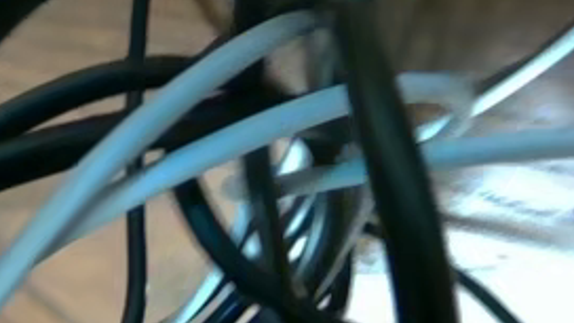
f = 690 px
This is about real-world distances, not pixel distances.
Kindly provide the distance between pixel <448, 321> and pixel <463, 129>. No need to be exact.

It's about 0.08 m.

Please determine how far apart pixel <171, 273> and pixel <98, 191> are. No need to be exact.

I'd say 0.13 m.

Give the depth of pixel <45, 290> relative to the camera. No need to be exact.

Its depth is about 0.23 m.

